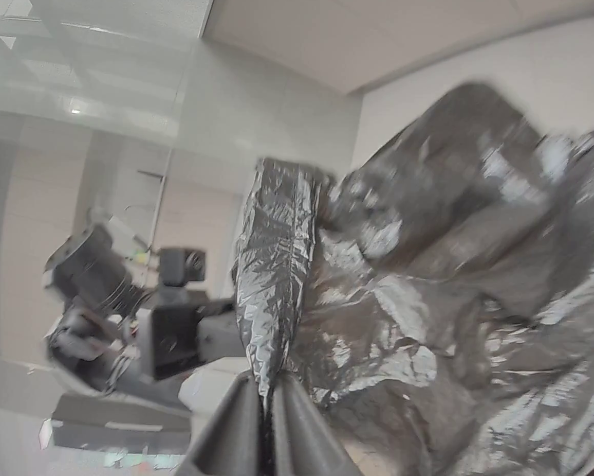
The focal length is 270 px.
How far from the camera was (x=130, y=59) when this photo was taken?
0.69 m

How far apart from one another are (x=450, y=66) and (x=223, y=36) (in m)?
0.82

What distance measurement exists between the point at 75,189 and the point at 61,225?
13.24 inches

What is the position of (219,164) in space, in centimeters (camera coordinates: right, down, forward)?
(-27.3, -26.4, 90.3)

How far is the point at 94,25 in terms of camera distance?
0.60 meters

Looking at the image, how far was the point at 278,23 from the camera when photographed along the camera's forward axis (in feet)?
2.37

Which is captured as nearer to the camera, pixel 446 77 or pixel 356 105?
pixel 446 77

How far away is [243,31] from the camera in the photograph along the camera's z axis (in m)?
0.77

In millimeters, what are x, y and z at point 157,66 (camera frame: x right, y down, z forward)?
(-470, -601, 743)

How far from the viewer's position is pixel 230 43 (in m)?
0.85

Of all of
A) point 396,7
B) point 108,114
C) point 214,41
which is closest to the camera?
point 396,7

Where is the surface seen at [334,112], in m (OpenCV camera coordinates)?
(0.175, -0.552, 1.116)

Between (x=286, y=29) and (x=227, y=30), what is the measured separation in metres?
0.22

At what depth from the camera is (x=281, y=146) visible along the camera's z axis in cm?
102.2

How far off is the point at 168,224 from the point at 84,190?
33.93 inches

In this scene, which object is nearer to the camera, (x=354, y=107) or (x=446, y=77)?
(x=446, y=77)

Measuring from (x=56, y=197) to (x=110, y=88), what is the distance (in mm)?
1760

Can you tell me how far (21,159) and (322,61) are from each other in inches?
98.23

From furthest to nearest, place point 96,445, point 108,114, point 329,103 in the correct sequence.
point 96,445 > point 329,103 > point 108,114

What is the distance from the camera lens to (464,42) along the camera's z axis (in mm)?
651

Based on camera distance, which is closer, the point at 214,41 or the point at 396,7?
the point at 396,7

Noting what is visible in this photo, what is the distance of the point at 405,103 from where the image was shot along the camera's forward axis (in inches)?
37.63

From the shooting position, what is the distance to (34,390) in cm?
171.4
